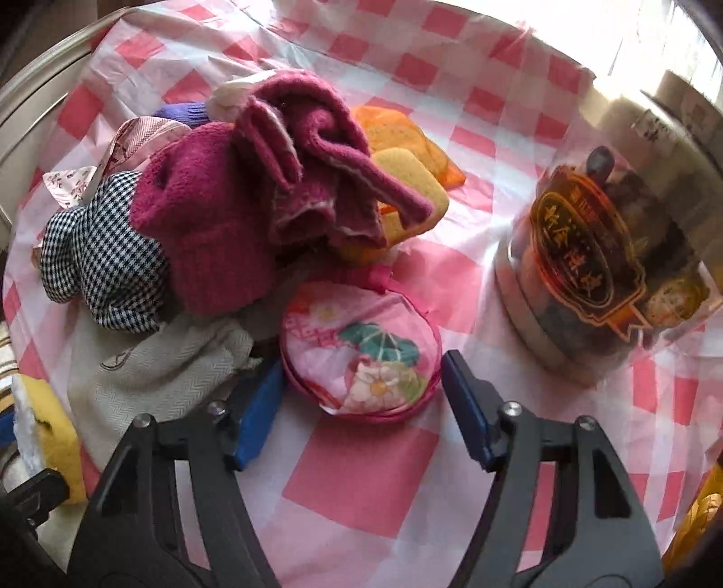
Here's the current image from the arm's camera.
Locate a round pink floral pouch and estimate the distance from the camera (m). (362, 358), 0.103 m
Could you estimate how far the pink checked tablecloth at (362, 480) is from the camera? 0.096 m
